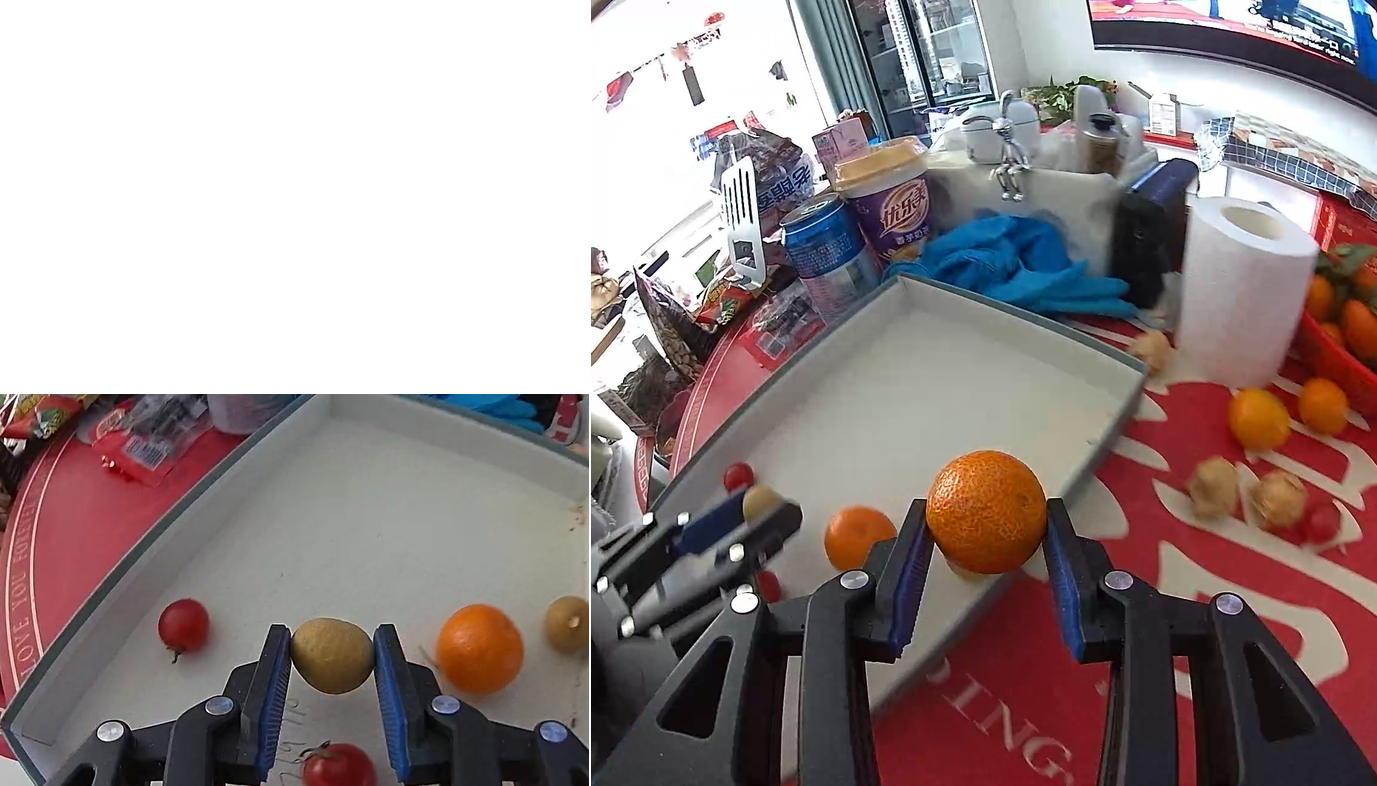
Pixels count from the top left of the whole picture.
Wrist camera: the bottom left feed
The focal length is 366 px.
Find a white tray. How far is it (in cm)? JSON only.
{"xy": [399, 473], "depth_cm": 22.1}
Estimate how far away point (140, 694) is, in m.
0.128
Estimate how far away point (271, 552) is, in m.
0.178
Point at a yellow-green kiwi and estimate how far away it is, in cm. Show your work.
Position in the image: (332, 654)
Edge pixels: (332, 617), (332, 695)
Apparent size = 695 - 617 = 78 px
Actual size ≈ 2.4 cm
Depth = focal length · actual size / apparent size = 366 · 2.4 / 78 = 11.3 cm
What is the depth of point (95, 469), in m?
0.234
